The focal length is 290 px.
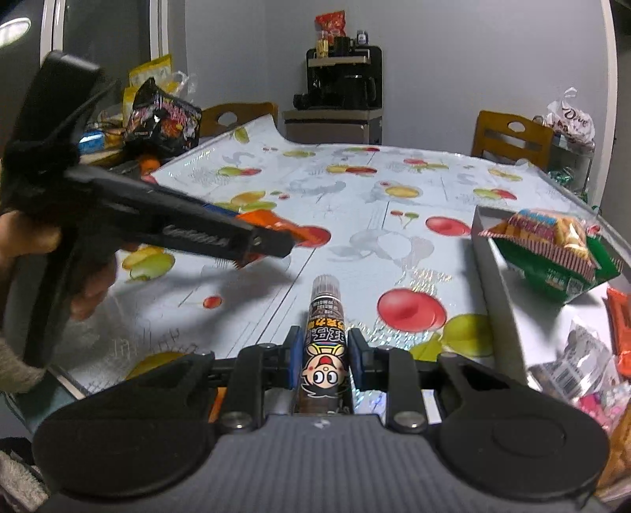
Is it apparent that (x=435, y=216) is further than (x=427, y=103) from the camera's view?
No

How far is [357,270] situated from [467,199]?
0.276 metres

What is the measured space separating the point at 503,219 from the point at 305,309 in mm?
244

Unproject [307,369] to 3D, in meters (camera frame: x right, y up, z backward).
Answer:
(-0.006, -0.043, -0.114)

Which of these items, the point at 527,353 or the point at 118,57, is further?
the point at 118,57

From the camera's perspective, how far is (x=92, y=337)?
0.633 ft

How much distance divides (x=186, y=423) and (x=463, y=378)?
71 mm

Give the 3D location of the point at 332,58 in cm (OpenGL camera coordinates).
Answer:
(5.9, 102.2, -120.7)

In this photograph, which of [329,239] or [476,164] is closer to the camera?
[329,239]

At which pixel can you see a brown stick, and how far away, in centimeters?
[324,347], 12.4 centimeters

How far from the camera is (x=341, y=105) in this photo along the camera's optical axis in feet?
4.345

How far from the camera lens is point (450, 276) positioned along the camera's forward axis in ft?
0.834

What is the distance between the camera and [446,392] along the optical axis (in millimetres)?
72

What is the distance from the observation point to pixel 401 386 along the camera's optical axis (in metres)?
0.070

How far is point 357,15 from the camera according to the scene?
1157mm

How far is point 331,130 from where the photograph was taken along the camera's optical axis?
1194mm

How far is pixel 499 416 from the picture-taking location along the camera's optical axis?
50 millimetres

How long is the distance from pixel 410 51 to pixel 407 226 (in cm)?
138.2
